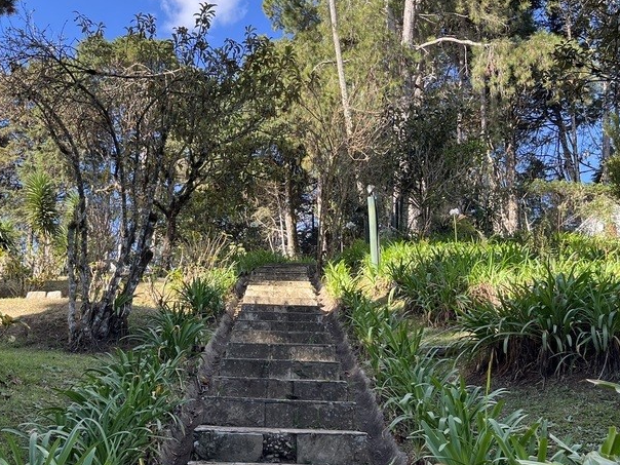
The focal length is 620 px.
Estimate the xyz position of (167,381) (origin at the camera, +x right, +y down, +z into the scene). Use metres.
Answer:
(-0.91, 0.95, 3.91)

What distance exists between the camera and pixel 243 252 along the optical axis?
14.8m

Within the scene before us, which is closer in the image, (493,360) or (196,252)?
(493,360)

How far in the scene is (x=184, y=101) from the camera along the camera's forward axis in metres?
6.00

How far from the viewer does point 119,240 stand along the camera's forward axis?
6.46m

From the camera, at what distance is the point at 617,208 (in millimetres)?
14893

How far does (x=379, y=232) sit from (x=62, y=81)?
8.05 meters

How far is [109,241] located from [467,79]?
17.2 metres

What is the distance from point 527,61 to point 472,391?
15.2 meters

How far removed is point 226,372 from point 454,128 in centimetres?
783

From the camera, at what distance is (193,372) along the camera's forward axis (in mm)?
4643

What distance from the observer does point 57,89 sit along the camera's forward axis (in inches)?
222

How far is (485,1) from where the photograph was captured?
17.4m

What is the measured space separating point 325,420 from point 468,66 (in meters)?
18.5

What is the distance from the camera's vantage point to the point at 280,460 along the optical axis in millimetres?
3548

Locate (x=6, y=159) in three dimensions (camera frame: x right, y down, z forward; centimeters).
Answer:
(-1061, -255, 2119)

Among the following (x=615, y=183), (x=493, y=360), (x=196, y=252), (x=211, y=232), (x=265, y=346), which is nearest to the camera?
(x=493, y=360)

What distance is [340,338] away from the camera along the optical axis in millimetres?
6216

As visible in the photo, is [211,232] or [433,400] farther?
[211,232]

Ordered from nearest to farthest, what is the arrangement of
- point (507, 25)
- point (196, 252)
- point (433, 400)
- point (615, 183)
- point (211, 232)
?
1. point (433, 400)
2. point (615, 183)
3. point (196, 252)
4. point (211, 232)
5. point (507, 25)

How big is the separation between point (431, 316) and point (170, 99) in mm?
3201

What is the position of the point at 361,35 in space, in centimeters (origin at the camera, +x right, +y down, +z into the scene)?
(126, -488, 1562)

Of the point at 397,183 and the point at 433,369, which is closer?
the point at 433,369
